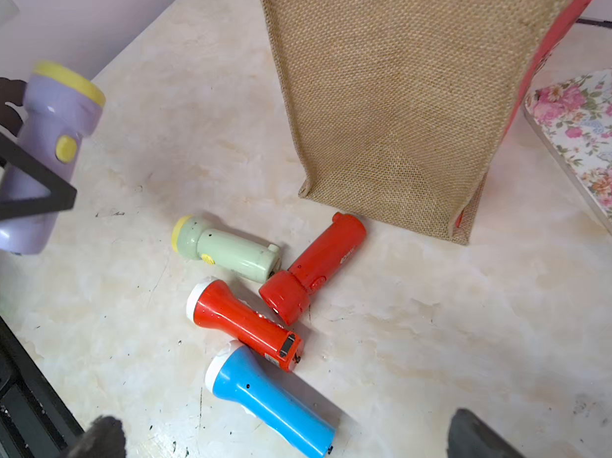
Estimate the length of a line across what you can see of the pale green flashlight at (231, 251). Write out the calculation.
Actual span ≈ 12.3 cm
Edge pixels: (173, 230), (277, 268)
Span in the image = √((277 - 173)² + (268 - 230)²) = 111 px
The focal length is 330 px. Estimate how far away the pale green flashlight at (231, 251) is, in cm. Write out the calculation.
Distance from the camera = focal length · actual span / span in the image = 330 · 12.3 / 111 = 36.6 cm
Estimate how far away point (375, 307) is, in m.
0.330
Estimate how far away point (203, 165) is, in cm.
46.7
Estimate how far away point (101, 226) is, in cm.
45.7
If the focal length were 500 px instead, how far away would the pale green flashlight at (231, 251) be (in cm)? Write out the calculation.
Distance from the camera = focal length · actual span / span in the image = 500 · 12.3 / 111 = 55.4 cm
